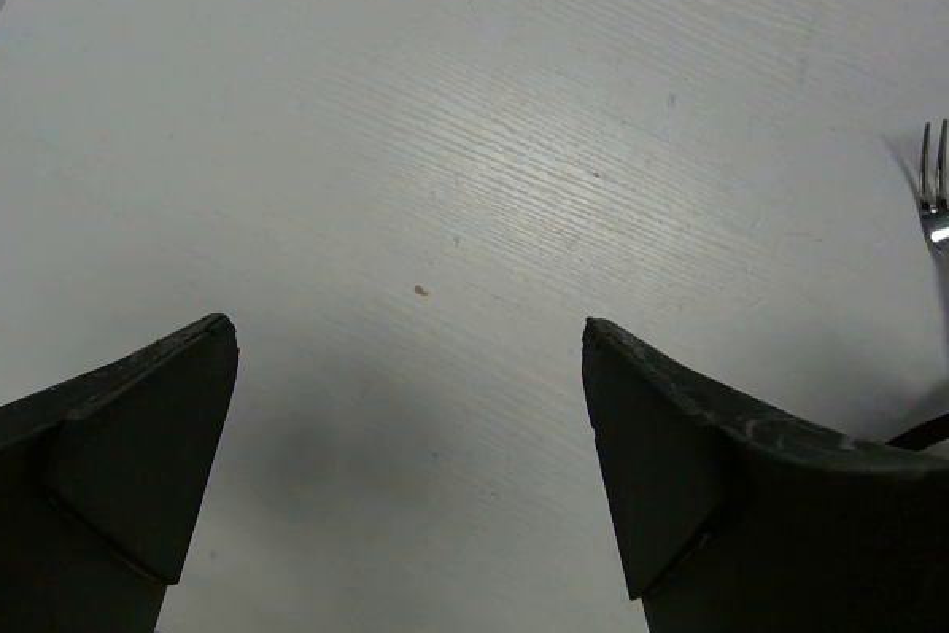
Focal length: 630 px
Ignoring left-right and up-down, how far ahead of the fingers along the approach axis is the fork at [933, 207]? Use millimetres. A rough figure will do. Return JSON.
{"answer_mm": 128}
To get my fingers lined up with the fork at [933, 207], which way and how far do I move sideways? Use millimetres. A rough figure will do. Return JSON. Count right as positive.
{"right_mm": 247}
